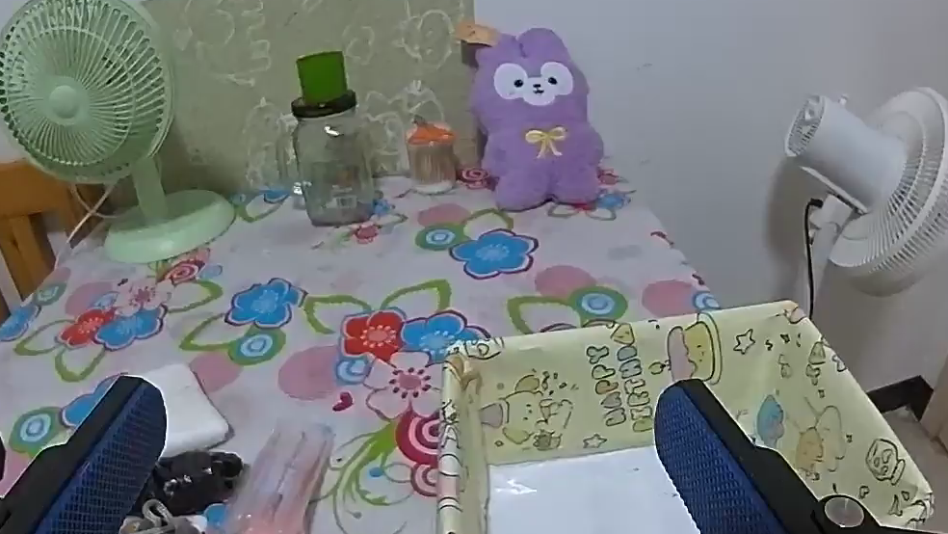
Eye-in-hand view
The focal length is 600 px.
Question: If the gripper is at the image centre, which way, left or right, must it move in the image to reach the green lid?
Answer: Left.

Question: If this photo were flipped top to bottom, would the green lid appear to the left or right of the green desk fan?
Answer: Right.

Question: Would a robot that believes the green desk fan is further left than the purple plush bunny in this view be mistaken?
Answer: No.

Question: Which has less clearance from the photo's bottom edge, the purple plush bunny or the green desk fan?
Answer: The purple plush bunny.

